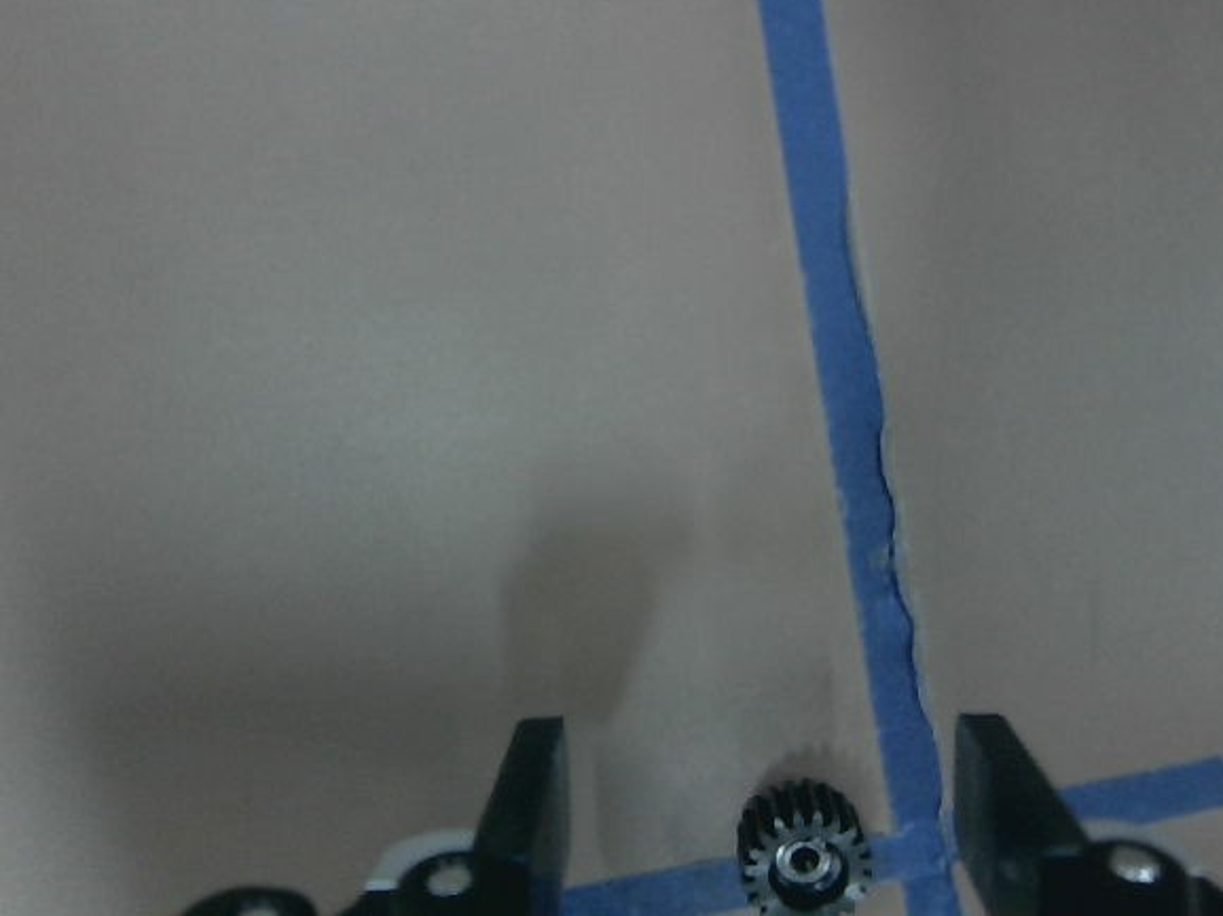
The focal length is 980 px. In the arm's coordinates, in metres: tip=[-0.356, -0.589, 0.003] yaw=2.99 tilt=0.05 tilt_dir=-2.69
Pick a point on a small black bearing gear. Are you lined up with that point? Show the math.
Small black bearing gear: at (802, 855)
Spot straight below the gripper: (753, 741)
Error right in the picture ≈ 0.008 m
Error up in the picture ≈ -0.018 m
Picture right, in the arm's axes = (cos(yaw), sin(yaw)) = (cos(2.99), sin(2.99)) = (-0.989, 0.151)
Picture up, in the arm's axes = (-sin(yaw), cos(yaw)) = (-0.151, -0.989)
Move = error right · picture right + error up · picture up = 0.008 · (-0.989, 0.151) + (-0.018) · (-0.151, -0.989) = (-0.005, 0.019) m
Goal = tip + move = (-0.356, -0.589) + (-0.005, 0.019) = (-0.361, -0.570) m
Distance to move = √((-0.005)² + 0.019²) = 0.01965 m
Lined up (within 0.02 m)? 0.01965 < 0.02, so yes
